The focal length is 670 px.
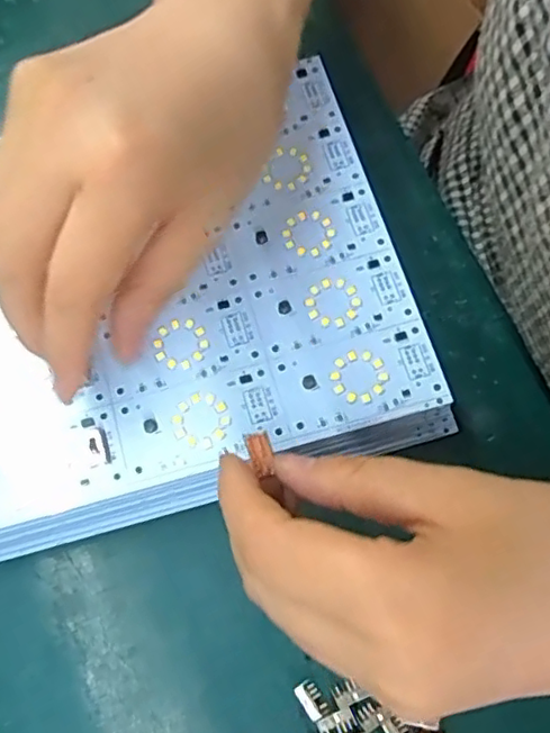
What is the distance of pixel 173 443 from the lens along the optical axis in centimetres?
24.1

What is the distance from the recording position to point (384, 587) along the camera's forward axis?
14.3 centimetres

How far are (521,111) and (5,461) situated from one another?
0.204 metres

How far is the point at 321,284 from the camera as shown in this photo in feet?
0.873

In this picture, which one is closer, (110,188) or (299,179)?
(110,188)

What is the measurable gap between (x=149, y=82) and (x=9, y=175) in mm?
47

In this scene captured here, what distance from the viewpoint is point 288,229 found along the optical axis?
276mm

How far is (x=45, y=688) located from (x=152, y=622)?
46 mm

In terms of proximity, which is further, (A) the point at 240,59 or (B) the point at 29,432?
(B) the point at 29,432

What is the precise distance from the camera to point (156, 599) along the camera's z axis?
245 millimetres

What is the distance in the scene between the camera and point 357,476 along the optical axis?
7.22 inches

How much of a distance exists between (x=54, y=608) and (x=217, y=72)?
0.635 feet

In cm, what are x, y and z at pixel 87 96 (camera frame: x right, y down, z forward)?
(-5.1, -7.1, 19.2)

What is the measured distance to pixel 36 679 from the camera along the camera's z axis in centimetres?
23.4

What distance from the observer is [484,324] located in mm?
293

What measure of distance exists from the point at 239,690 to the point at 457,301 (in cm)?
18.4

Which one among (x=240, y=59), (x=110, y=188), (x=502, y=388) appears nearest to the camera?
(x=110, y=188)

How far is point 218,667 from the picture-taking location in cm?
23.4

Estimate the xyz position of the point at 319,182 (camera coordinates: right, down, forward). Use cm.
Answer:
(1.8, -7.2, 28.4)

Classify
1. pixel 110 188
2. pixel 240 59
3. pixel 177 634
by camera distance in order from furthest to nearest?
pixel 177 634
pixel 240 59
pixel 110 188

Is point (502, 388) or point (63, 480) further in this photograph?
point (502, 388)

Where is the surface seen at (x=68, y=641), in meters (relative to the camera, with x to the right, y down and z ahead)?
(-0.078, 0.105, 0.239)

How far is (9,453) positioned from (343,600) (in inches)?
5.78
